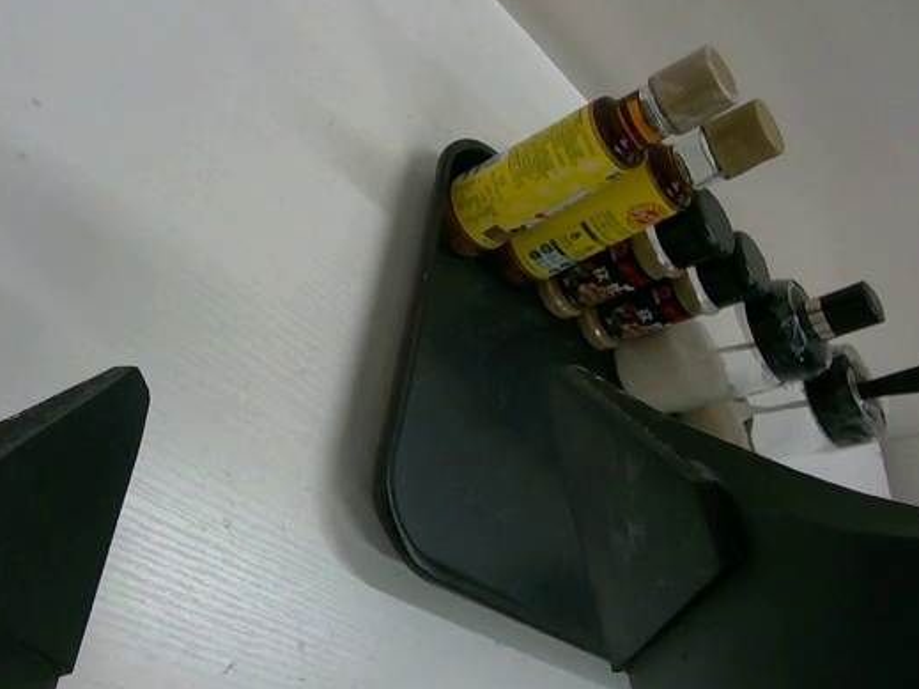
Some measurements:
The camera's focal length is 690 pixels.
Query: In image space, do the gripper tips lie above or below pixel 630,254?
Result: Below.
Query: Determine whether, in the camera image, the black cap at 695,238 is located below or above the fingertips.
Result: Above.
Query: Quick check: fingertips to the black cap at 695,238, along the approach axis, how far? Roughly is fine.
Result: 169mm.
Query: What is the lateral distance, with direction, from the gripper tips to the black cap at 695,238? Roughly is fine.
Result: 174mm to the right.
